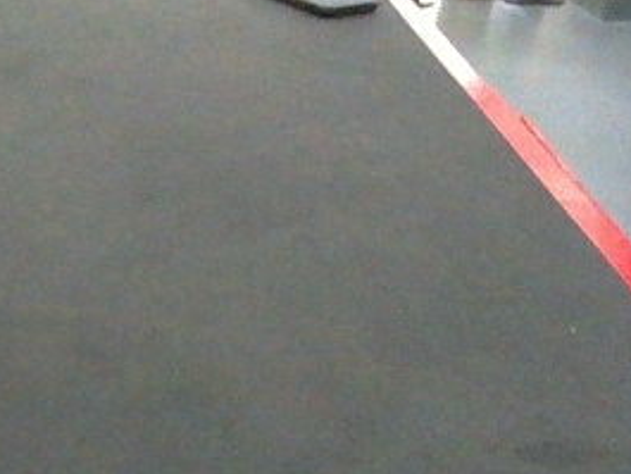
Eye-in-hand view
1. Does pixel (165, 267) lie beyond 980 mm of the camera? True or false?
False
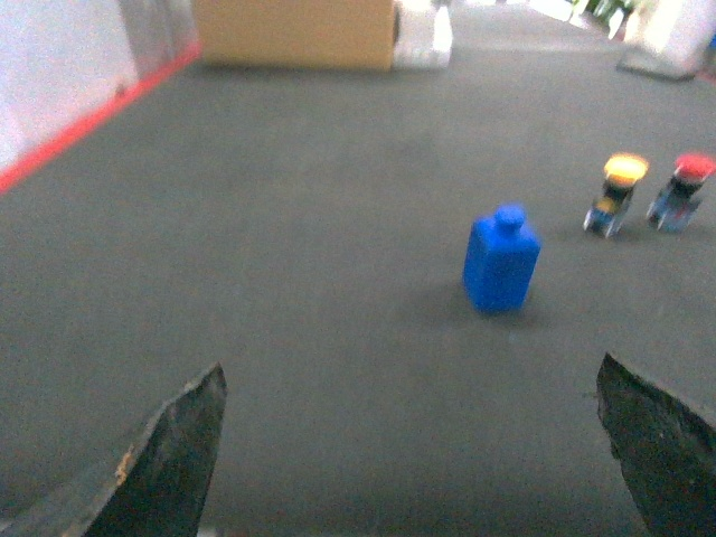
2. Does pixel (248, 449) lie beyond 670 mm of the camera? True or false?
False
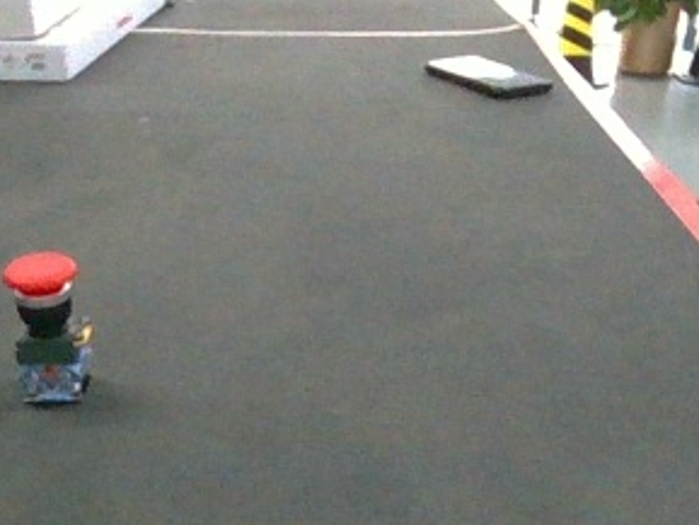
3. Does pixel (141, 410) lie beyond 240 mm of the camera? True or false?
True
